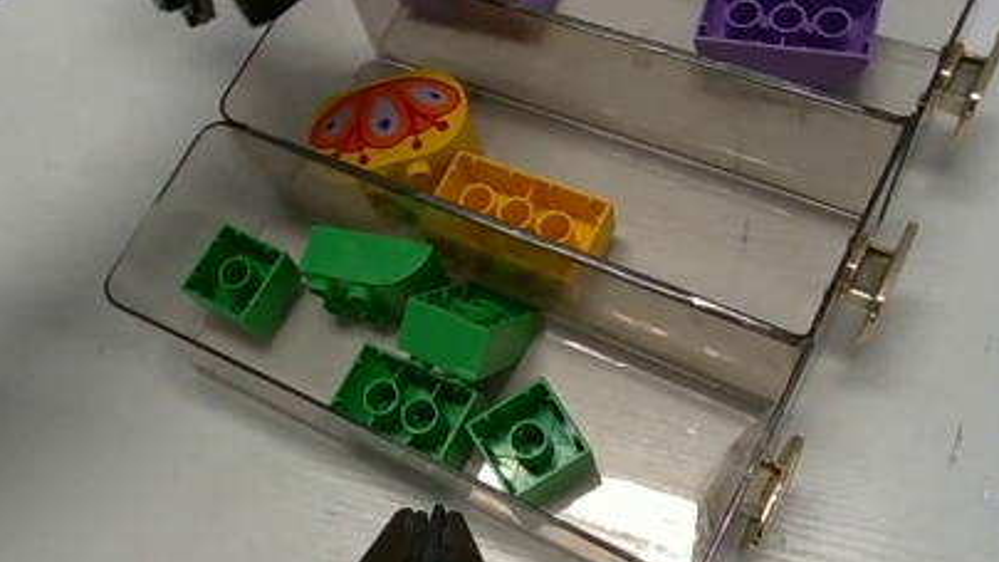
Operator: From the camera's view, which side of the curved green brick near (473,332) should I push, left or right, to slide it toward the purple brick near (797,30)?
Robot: Left
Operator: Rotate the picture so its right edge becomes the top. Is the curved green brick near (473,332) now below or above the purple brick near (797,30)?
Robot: Below
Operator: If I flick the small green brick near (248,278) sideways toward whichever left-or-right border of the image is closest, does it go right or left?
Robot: Left
